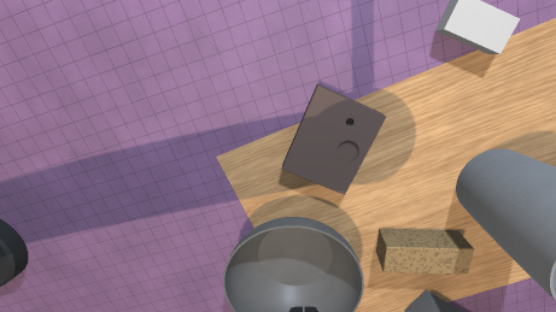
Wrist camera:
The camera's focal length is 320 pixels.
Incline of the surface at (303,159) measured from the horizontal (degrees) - 0 deg
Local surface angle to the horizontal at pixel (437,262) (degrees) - 0 deg
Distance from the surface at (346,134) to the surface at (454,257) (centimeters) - 16.3 centimeters
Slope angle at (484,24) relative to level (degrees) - 0 deg
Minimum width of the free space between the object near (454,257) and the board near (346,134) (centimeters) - 6.3 centimeters
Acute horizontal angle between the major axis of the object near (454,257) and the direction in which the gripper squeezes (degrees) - 2 deg
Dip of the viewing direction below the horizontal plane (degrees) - 72 deg
